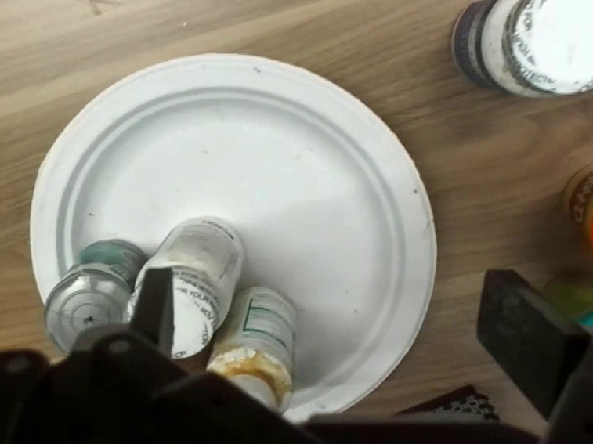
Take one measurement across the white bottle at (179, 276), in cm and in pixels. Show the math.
Real size ≈ 4.3 cm
Edges: (151, 257), (229, 309)
Size in the image = sqrt((229 - 151)^2 + (309 - 257)^2) = 94 px
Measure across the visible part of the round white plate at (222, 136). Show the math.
Real size ≈ 21.0 cm
Edges: (64, 130), (426, 307)
Size in the image = sqrt((426 - 64)^2 + (307 - 130)^2) = 403 px
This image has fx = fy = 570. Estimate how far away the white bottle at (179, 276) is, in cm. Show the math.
Distance = focal length * real size / size in the image = 570 * 4.3 / 94 = 26.1 cm
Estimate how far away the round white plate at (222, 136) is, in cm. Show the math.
Distance = focal length * real size / size in the image = 570 * 21.0 / 403 = 29.7 cm
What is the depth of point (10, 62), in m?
0.32
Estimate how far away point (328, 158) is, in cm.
30.0
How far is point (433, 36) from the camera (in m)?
0.28
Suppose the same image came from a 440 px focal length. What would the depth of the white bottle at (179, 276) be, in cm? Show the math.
Distance = focal length * real size / size in the image = 440 * 4.3 / 94 = 20.1 cm
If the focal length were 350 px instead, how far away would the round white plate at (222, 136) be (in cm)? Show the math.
Distance = focal length * real size / size in the image = 350 * 21.0 / 403 = 18.2 cm
